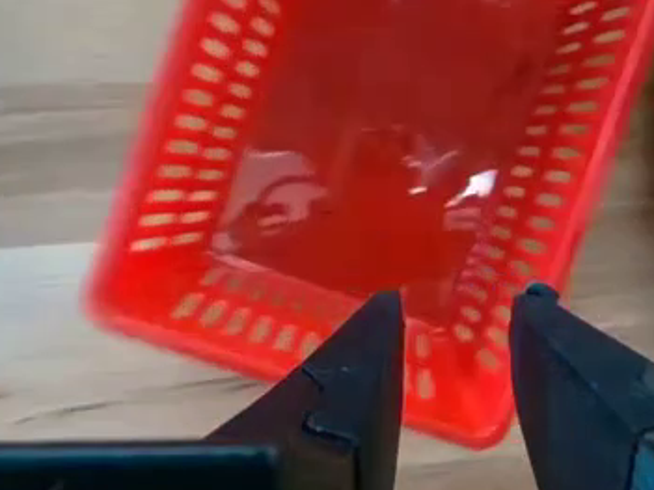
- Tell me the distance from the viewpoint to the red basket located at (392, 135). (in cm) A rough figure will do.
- 20cm.
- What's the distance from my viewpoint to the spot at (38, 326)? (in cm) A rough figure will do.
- 22cm.
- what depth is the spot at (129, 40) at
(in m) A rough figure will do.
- 0.21m.
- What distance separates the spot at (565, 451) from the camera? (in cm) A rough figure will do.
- 8cm.
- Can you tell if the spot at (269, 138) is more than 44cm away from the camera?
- No.
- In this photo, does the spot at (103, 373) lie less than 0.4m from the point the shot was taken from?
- Yes.
